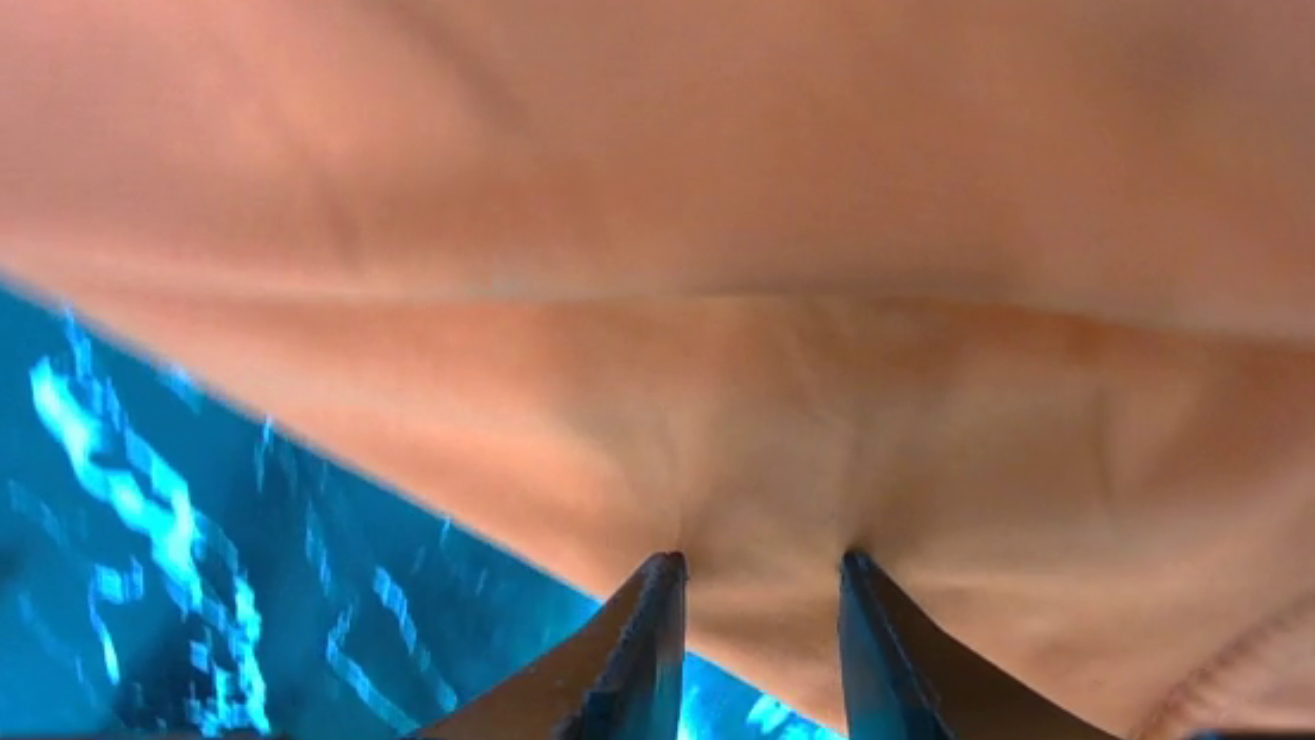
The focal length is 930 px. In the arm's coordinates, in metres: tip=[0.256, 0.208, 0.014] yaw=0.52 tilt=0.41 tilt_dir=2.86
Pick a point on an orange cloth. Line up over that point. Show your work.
Orange cloth: at (1035, 239)
Where the gripper would land: (759, 568)
Error right in the image ≈ 0.035 m
Error up in the image ≈ 0.057 m
Image right, in the arm's axes = (cos(yaw), sin(yaw)) = (cos(0.52), sin(0.52)) = (0.868, 0.497)
Image up, in the arm's axes = (-sin(yaw), cos(yaw)) = (-0.497, 0.868)
Move = error right · image right + error up · image up = 0.035 · (0.868, 0.497) + 0.057 · (-0.497, 0.868) = (0.002, 0.067) m
Target = tip + move = (0.256, 0.208) + (0.002, 0.067) = (0.258, 0.275) m
Distance to move = √(0.002² + 0.067²) = 0.067 m
Lined up before the move (within 0.02 m)? 0.067 ≥ 0.02, so no
